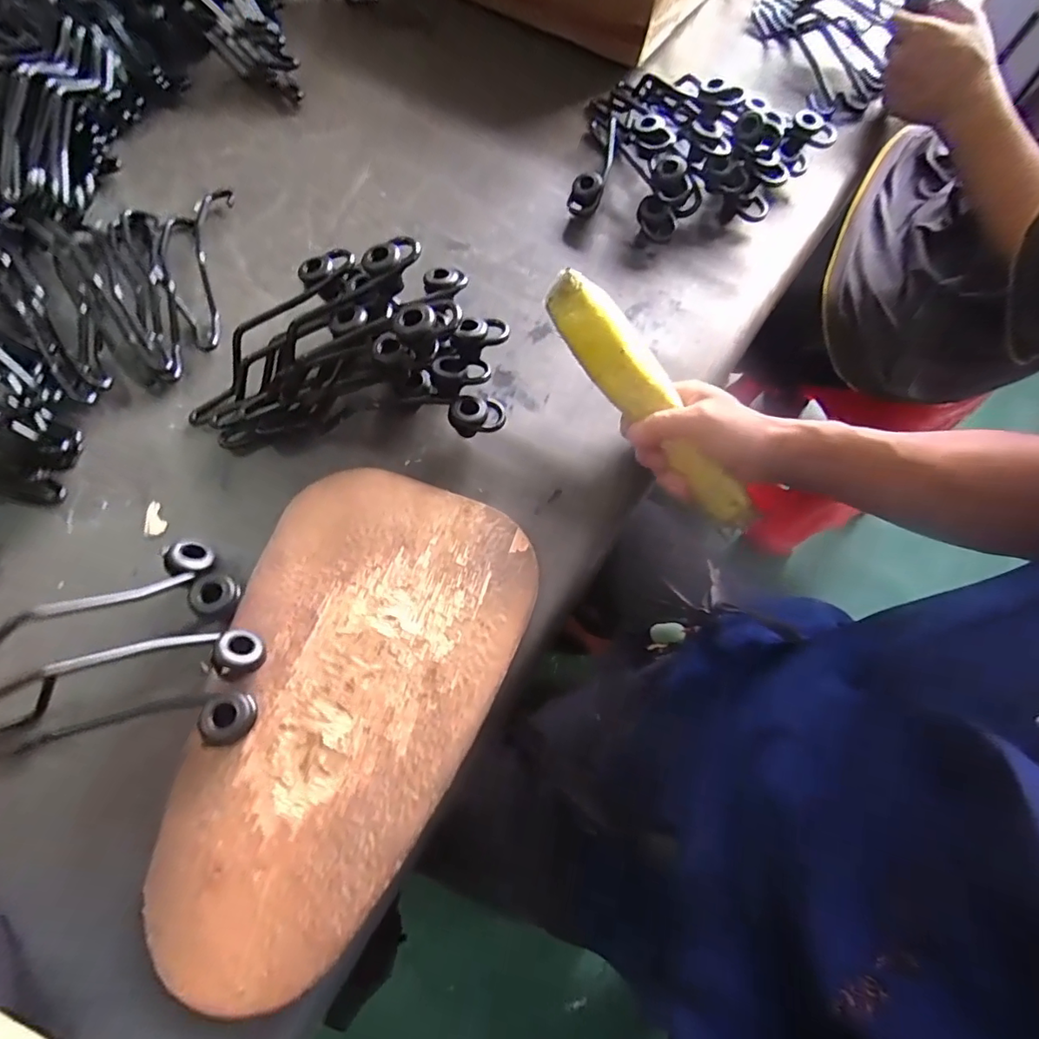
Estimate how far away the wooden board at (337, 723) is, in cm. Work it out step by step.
Endpoints: (443, 489), (185, 1006)
Actual span ~ 41.9 cm
Apparent span = sqrt((443 - 185)**2 + (1006 - 489)**2) = 578 px
Focal length ~ 530 px
Distance = focal length * actual span / apparent span = 530 * 41.9 / 578 = 38.4 cm
